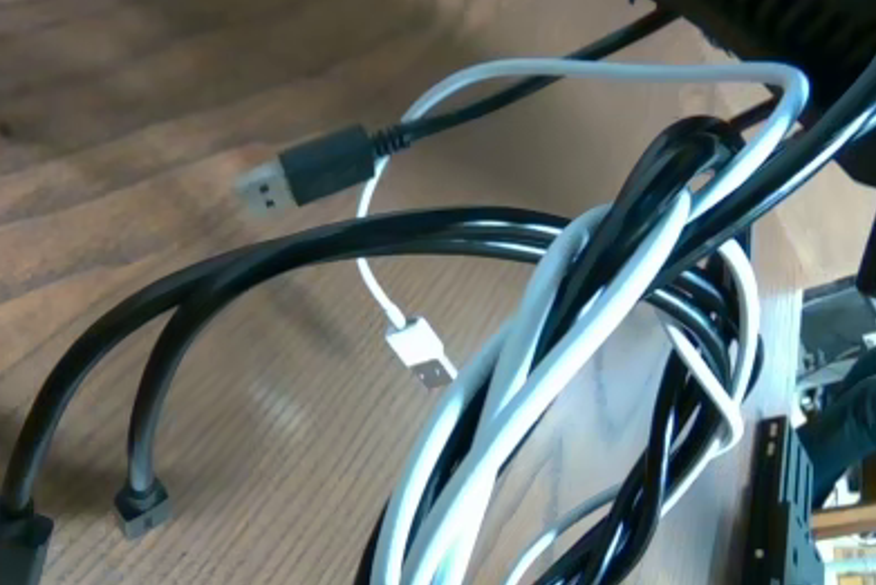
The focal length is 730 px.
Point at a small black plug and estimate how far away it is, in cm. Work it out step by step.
Position in the image: (140, 509)
Edges: (117, 517), (168, 500)
Size in pixels = √((168 - 117)² + (517 - 500)²) = 54 px
Actual size ≈ 1.3 cm
Depth = focal length × actual size / size in pixels = 730 × 1.3 / 54 = 17.6 cm
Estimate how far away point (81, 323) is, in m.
0.195
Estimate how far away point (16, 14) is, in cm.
20.3
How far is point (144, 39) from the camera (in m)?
0.234
